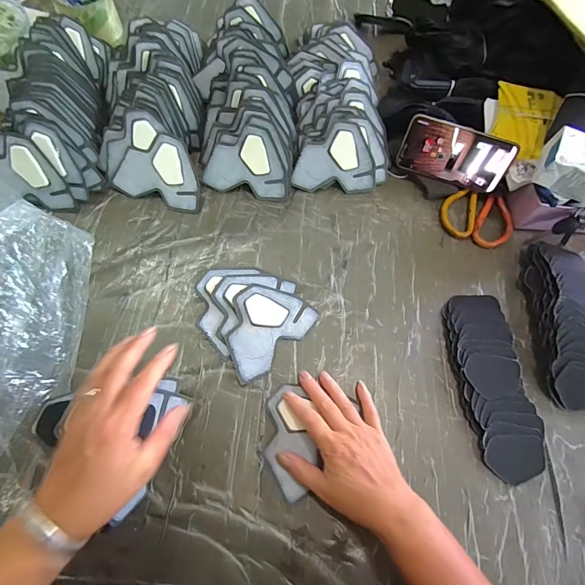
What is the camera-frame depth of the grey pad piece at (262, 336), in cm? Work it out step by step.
Edge pixels: (240, 383), (315, 310)
Actual size parallel to the image plane ≈ 13.3 cm
Apparent size = √((315 − 240)² + (383 − 310)²) = 105 px
Focal length ≈ 340 px
Depth = focal length × actual size ÷ apparent size = 340 × 13.3 ÷ 105 = 43.1 cm
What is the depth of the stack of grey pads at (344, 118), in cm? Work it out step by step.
Edge pixels: (339, 22), (345, 193)
Actual size parallel to the image plane ≈ 27.9 cm
Apparent size = √((345 − 339)² + (193 − 22)²) = 171 px
Depth = focal length × actual size ÷ apparent size = 340 × 27.9 ÷ 171 = 55.5 cm
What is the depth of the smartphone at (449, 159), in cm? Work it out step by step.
Edge pixels: (402, 138), (508, 170)
Actual size parallel to the image plane ≈ 16.3 cm
Apparent size = √((508 − 402)² + (170 − 138)²) = 111 px
Depth = focal length × actual size ÷ apparent size = 340 × 16.3 ÷ 111 = 49.9 cm
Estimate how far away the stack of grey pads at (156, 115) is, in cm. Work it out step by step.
Edge pixels: (178, 21), (169, 207)
Actual size parallel to the image plane ≈ 28.8 cm
Apparent size = √((178 − 169)² + (207 − 21)²) = 186 px
Depth = focal length × actual size ÷ apparent size = 340 × 28.8 ÷ 186 = 52.6 cm
